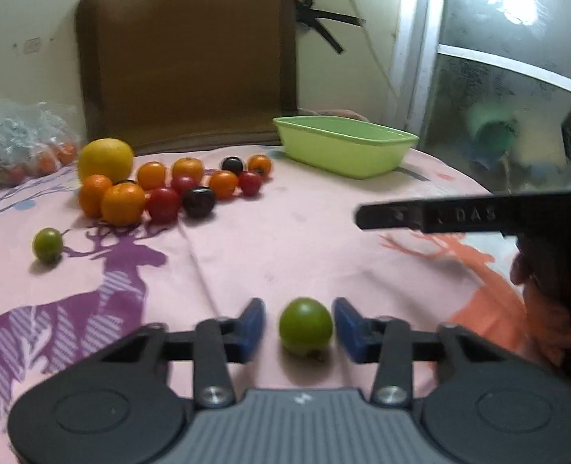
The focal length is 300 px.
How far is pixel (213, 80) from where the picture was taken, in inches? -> 18.4 inches
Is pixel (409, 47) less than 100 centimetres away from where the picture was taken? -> yes
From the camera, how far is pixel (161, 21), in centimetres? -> 37.3 centimetres
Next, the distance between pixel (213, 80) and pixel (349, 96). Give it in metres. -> 0.318 metres
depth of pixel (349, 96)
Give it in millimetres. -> 626 millimetres
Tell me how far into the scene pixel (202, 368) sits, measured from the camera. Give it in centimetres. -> 7.1 centimetres
